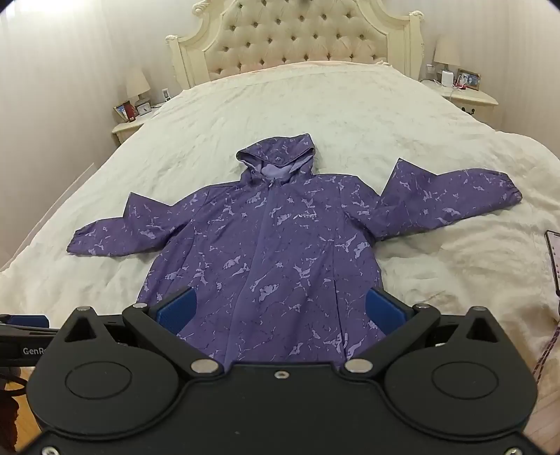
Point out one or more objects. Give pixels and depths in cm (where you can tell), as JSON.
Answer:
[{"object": "tufted cream headboard", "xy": [297, 38], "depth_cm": 139.5}, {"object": "phone", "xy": [554, 259]}]

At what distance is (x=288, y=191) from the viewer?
607 mm

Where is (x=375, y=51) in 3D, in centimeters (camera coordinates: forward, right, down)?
(139.0, 64.0, -129.6)

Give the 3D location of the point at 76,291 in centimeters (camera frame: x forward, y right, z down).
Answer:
(45.0, -47.1, 12.1)

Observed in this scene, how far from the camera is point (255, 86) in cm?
133.0

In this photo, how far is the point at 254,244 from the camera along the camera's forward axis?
508 millimetres

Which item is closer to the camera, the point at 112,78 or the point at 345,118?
the point at 345,118

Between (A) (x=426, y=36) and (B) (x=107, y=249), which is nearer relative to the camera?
(B) (x=107, y=249)

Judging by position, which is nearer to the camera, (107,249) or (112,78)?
(107,249)

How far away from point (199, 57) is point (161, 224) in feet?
5.28

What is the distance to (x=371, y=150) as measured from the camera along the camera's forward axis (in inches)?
27.43

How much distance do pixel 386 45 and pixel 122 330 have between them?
201.7cm

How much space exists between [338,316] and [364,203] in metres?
0.28

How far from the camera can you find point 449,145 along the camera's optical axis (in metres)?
0.58

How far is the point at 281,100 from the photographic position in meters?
1.14

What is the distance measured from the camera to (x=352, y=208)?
509mm

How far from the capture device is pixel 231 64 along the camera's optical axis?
1532mm

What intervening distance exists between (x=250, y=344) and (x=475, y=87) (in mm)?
2141
